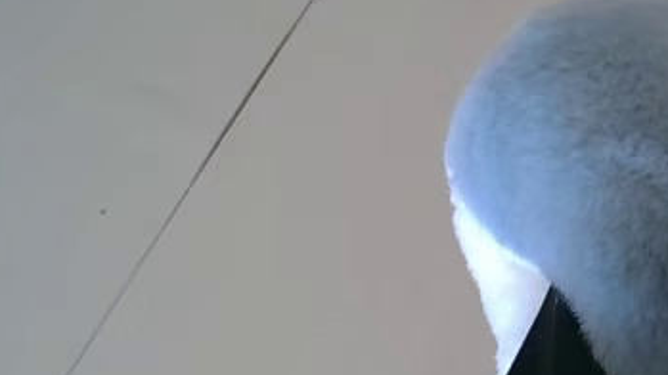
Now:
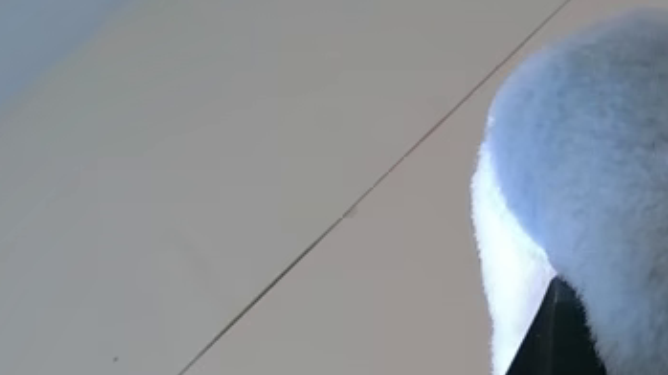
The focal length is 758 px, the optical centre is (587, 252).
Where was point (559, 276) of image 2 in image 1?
moved
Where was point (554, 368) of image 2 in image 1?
on the gripper
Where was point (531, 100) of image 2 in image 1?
moved
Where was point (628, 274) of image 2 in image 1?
moved
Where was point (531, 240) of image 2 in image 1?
moved
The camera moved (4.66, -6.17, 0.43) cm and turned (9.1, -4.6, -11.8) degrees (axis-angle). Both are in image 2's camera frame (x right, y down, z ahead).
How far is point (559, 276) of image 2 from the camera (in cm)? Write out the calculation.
In image 1: it moved, so can't triangulate
Estimated depth: about 10.8 cm
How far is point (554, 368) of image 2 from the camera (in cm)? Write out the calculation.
In image 1: it moves with the camera, so can't triangulate
Estimated depth: about 9.3 cm
